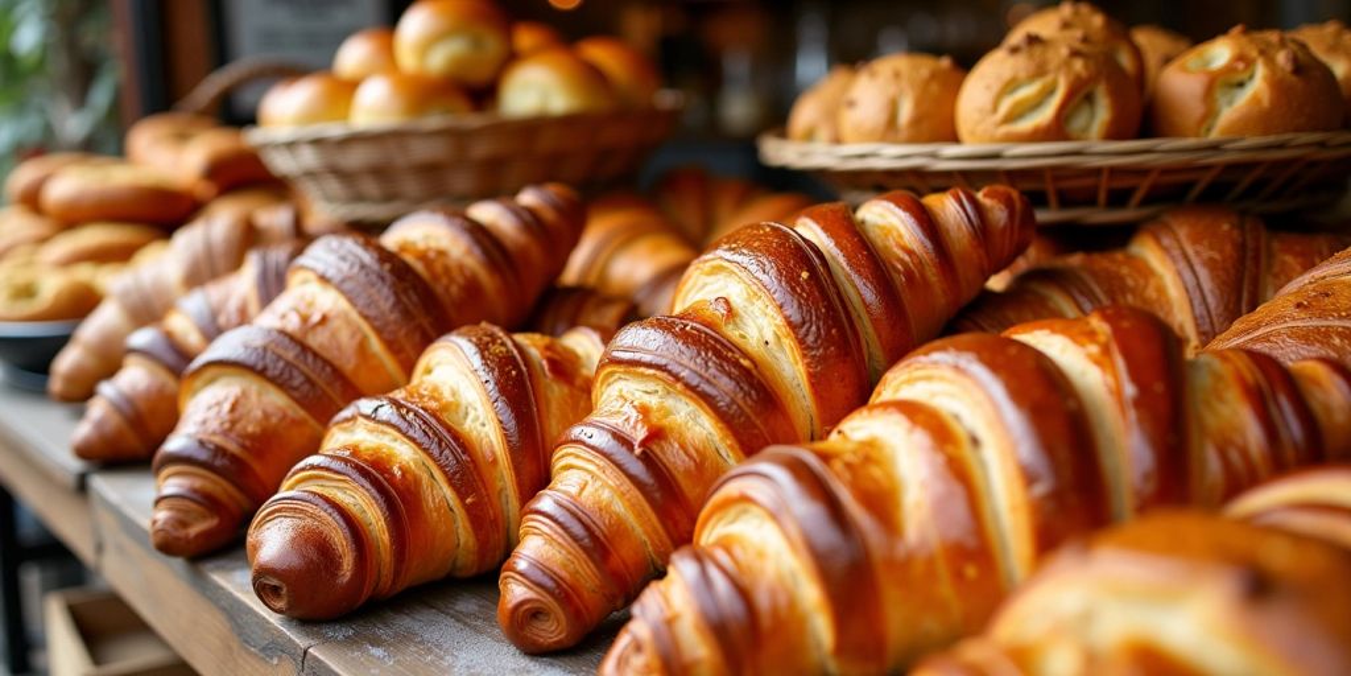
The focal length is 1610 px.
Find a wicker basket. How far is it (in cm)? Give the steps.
Location: (455, 157)
Opposite edges: (273, 169), (670, 128)
Size in pixels = √((670 − 273)² + (169 − 128)²) = 399 px
Real size ≈ 31.0 cm
Depth = focal length × real size / size in pixels = 1610 × 31.0 / 399 = 125.1 cm
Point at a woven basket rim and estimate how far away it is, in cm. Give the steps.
Location: (446, 122)
Opposite edges: (247, 137), (681, 106)
Size in pixels = √((681 − 247)² + (137 − 106)²) = 435 px
Real size ≈ 32.8 cm
Depth = focal length × real size / size in pixels = 1610 × 32.8 / 435 = 121.4 cm
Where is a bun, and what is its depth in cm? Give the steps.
Location: (1246, 89)
Opposite edges: (1155, 93), (1337, 86)
Size in pixels = √((1337 − 1155)² + (93 − 86)²) = 182 px
Real size ≈ 10.6 cm
Depth = focal length × real size / size in pixels = 1610 × 10.6 / 182 = 93.8 cm
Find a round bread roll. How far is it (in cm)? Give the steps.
Location: (1046, 95)
Opposite edges: (957, 98), (1139, 94)
Size in pixels = √((1139 − 957)² + (98 − 94)²) = 182 px
Real size ≈ 10.6 cm
Depth = focal length × real size / size in pixels = 1610 × 10.6 / 182 = 93.8 cm
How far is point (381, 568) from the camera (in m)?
0.84
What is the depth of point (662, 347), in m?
0.80
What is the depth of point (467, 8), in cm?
130.6
